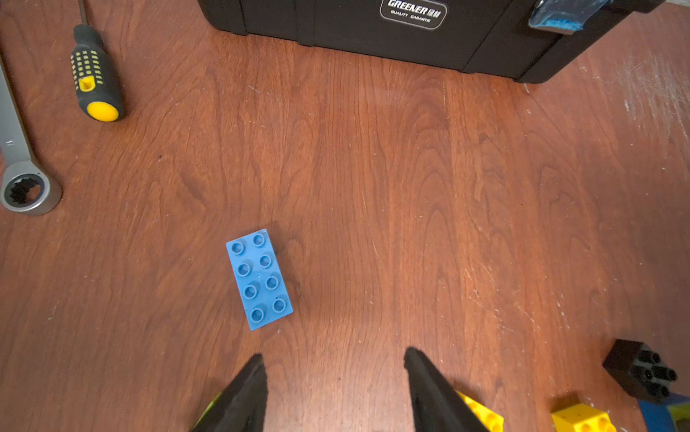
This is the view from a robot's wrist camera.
**Question:** Could you tell me how long the blue brick near (264,297) is in the real world? Answer in a sentence.
**Answer:** In the real world, the longest dimension of the blue brick near (264,297) is about 6.2 cm.

**Question:** What's the range from the camera to the toolbox? Answer in a sentence.
**Answer:** Relative to the camera, the toolbox sits at a depth of 22.7 cm.

**Question:** Depth of the blue brick near (264,297) from the viewer? Answer in a sentence.
**Answer:** The range from the camera to the blue brick near (264,297) is 17.4 cm.

**Question:** From this vantage point, how far off is the yellow-tipped screwdriver? Answer in a sentence.
**Answer:** From the look of it, the yellow-tipped screwdriver is 18.8 cm from the camera.

